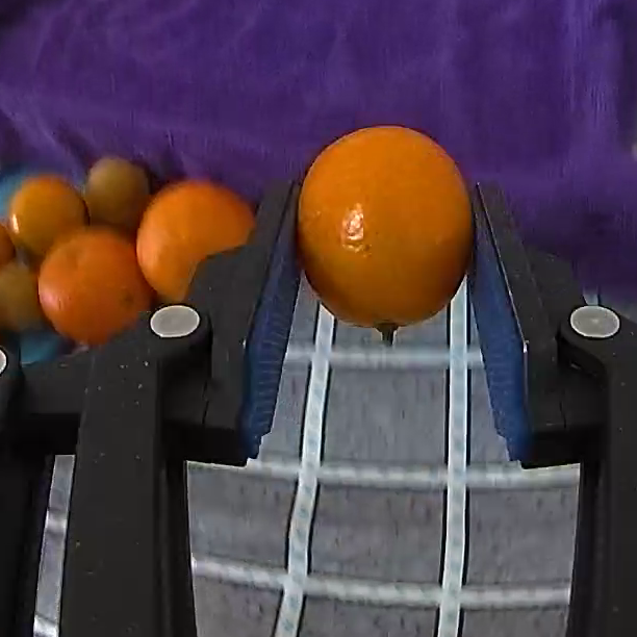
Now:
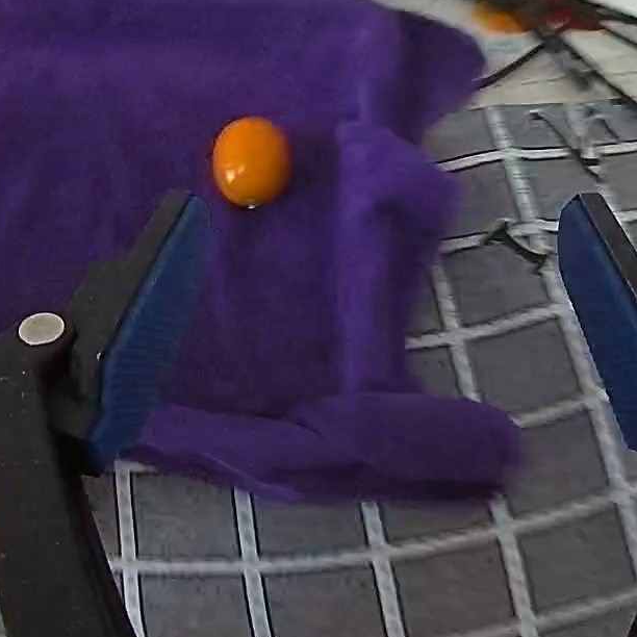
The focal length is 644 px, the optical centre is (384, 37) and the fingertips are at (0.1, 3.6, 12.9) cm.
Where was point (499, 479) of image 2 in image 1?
out of view
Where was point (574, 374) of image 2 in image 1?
out of view
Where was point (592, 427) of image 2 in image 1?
out of view
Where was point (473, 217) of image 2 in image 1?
out of view
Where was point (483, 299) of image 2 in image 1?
out of view
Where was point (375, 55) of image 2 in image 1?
out of view
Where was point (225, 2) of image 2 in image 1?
out of view
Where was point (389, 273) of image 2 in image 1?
[620, 64]
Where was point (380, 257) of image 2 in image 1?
[611, 49]
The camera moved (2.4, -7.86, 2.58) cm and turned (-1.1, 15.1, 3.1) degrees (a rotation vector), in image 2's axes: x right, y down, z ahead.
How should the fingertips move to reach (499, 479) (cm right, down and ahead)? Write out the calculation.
In image 1: out of view, so can't triangulate
Depth ≈ 17.0 cm
Right of the camera ≈ 3.7 cm
Down from the camera ≈ 14.3 cm
From the fingertips = (right, down, depth) - fingertips = (3.7, 14.3, 17.0) - (0.1, 3.6, 12.9) = (3.6, 10.7, 4.1) cm
Between the fingers? no
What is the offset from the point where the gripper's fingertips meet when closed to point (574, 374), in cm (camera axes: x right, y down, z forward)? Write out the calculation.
In image 1: out of view, so can't triangulate
Depth ≈ 20.2 cm
Right of the camera ≈ 6.9 cm
Down from the camera ≈ 12.1 cm
From the fingertips = (right, down, depth) - fingertips = (6.9, 12.1, 20.2) - (0.1, 3.6, 12.9) = (6.8, 8.5, 7.3) cm
Between the fingers? no
